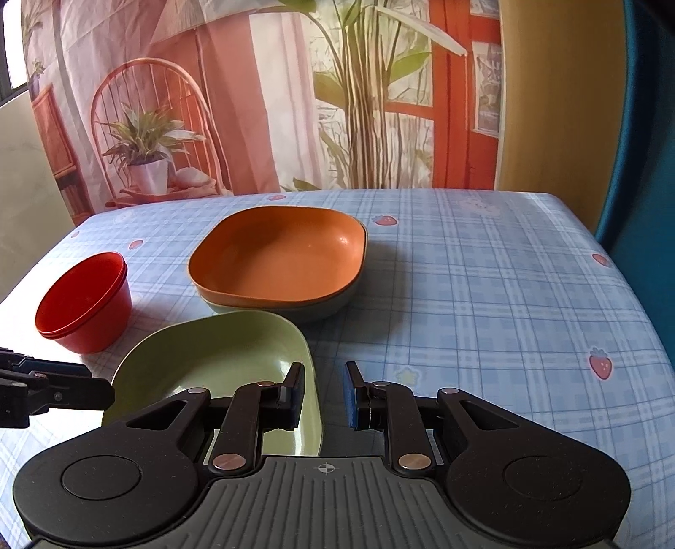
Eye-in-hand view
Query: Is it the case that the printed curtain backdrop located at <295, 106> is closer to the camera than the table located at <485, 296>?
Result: no
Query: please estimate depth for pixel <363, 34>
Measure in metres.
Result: I'd say 0.349 m.
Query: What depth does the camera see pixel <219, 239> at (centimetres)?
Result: About 29.9 cm from the camera.
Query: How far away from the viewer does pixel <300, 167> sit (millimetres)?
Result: Close to 547 mm.
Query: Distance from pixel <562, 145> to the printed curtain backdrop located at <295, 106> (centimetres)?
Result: Approximately 46.7 cm.
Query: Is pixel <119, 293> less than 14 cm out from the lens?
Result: no
